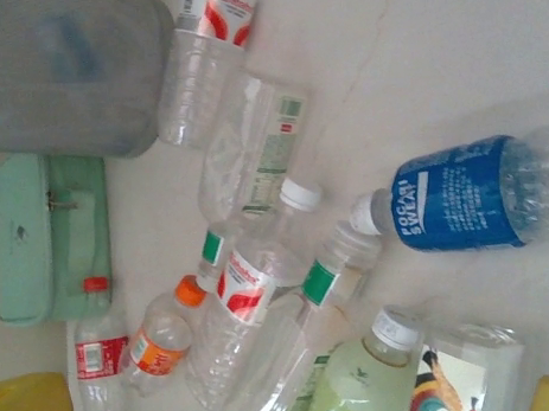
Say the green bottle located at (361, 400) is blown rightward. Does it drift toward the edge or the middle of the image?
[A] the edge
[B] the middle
A
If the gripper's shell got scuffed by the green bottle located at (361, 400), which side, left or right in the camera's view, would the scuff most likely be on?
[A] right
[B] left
A
